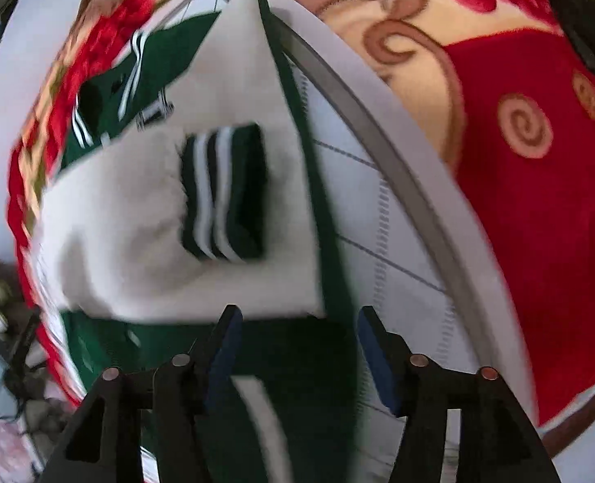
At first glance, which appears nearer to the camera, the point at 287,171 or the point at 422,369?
the point at 422,369

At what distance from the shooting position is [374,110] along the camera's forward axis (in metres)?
0.156

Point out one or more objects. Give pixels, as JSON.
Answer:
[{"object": "red blanket", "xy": [545, 234]}, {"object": "green cuff", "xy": [222, 193]}]

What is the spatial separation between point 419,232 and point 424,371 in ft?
0.349

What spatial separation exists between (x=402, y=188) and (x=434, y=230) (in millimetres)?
35

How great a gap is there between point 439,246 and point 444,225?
0.047 ft

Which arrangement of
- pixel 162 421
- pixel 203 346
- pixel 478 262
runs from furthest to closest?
1. pixel 478 262
2. pixel 203 346
3. pixel 162 421

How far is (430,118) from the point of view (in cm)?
14.6

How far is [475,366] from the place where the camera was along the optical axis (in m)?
0.139

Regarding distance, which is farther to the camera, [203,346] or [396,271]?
[396,271]

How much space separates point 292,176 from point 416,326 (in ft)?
0.451

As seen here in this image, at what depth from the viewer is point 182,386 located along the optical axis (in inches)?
2.56

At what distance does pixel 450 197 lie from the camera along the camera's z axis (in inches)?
5.63

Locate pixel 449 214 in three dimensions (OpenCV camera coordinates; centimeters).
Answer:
(9.8, -1.8, 14.4)

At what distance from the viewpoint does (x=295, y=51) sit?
173 mm

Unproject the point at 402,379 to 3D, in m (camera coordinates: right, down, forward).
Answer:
(0.032, 0.043, 0.067)

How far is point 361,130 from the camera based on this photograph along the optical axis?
0.162 metres

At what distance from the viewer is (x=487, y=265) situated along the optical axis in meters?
0.136
